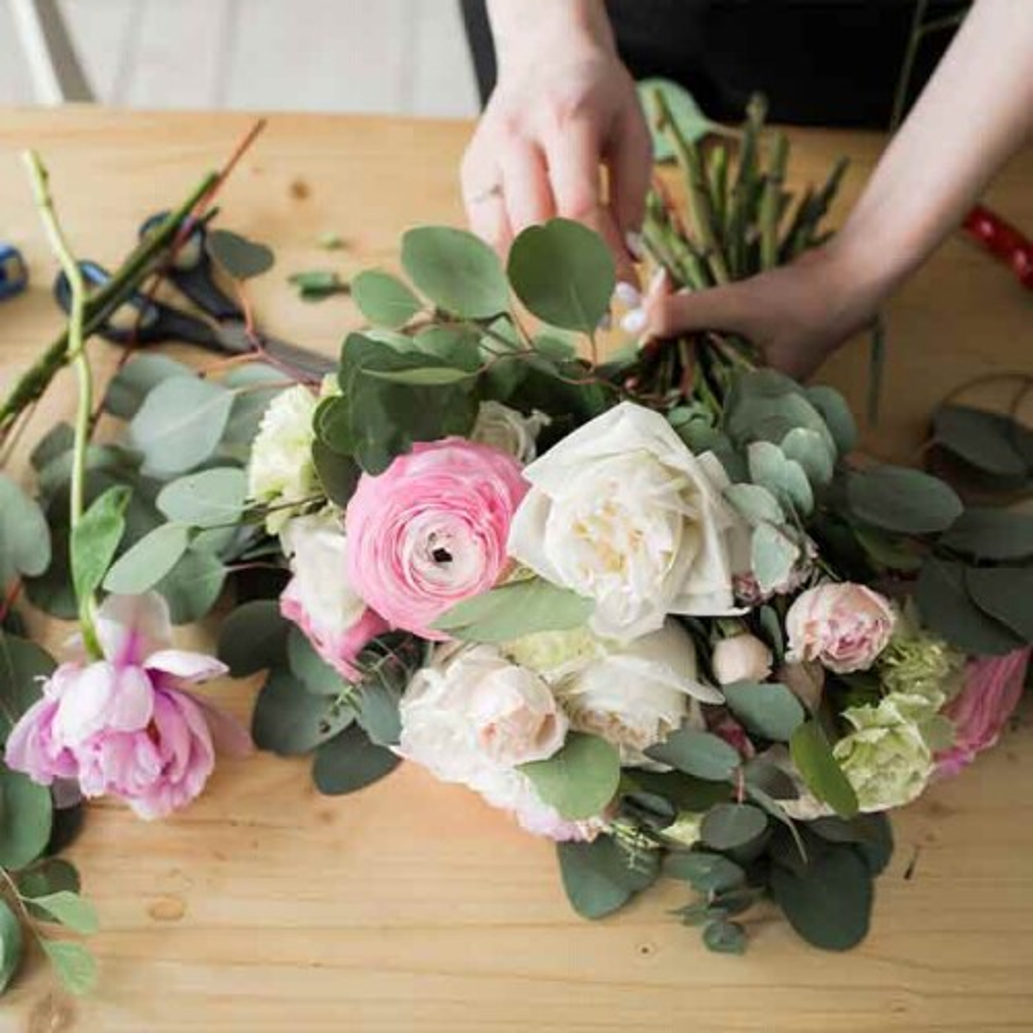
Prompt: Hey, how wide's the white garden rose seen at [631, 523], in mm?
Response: 84 mm or so.

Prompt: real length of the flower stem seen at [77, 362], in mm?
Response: About 235 mm, I think.

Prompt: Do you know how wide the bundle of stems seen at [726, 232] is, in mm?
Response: About 84 mm.

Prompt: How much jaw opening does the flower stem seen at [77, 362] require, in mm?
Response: Looks like 6 mm.

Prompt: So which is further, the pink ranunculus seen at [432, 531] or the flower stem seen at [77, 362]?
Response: The flower stem is deeper.

